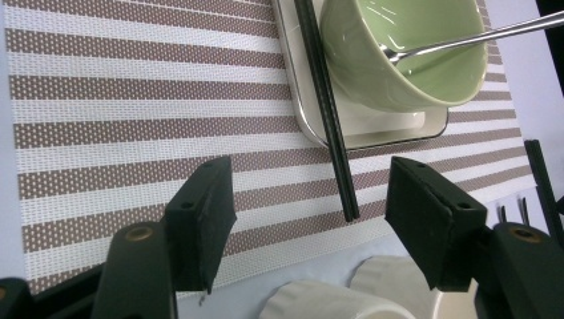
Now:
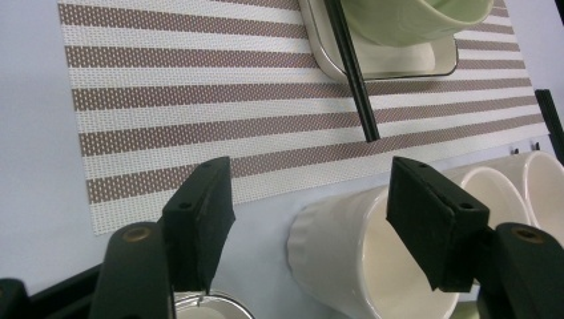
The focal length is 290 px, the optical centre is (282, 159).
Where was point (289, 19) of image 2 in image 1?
[272, 78]
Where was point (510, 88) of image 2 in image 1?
[500, 140]
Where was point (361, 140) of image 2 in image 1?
[341, 208]
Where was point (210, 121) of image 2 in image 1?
hidden
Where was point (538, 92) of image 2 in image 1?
[527, 142]
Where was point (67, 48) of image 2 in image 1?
[16, 125]
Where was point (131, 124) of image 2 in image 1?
[86, 209]
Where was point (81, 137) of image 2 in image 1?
[26, 229]
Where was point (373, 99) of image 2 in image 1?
[357, 161]
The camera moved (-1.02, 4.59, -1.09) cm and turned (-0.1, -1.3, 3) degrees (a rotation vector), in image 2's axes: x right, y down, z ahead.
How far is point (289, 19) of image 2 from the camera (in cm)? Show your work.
Same point in image 1: (272, 78)
Lens distortion: small
Without the rotation = (272, 78) rotated by (0.1, 1.3, -3) degrees = (274, 78)
Shift in y = 78 − 19 = 59 px
Pixels from centre = 78 − 159 = -81 px
Depth = (focal length × move down − pixels from centre × move ahead) / shift = (290 × 4.59 − (-81) × (-1.09)) / 59 = (1331.1 − 88.29) / 59 = 1242.81 / 59 = 21.1 cm
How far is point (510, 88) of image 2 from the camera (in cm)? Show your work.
Same point in image 1: (500, 140)
Lens distortion: small
Without the rotation = (500, 140) rotated by (0.1, 1.3, -3) degrees = (509, 127)
Shift in y = 127 − 88 = 39 px
Pixels from centre = 127 − 159 = -32 px
Depth = (focal length × move down − pixels from centre × move ahead) / shift = (290 × 4.59 − (-32) × (-1.09)) / 39 = (1331.1 − 34.88) / 39 = 1296.22 / 39 = 33.2 cm
